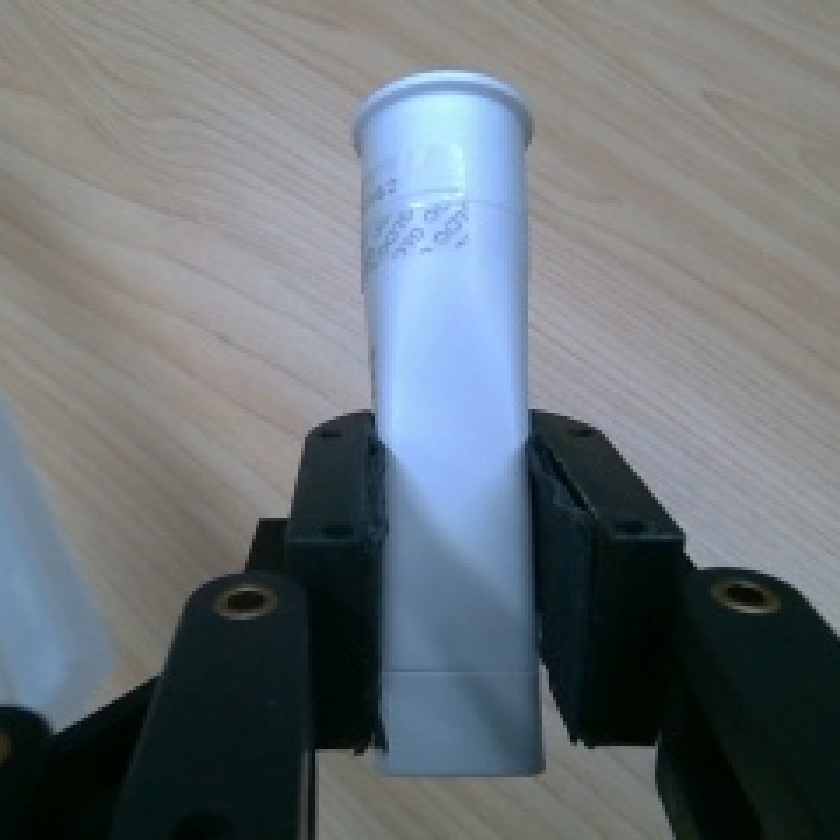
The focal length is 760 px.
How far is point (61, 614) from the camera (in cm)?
18.8
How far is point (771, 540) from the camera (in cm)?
19.6
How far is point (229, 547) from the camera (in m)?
0.20
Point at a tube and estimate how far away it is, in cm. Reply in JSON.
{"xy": [449, 383], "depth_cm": 9.5}
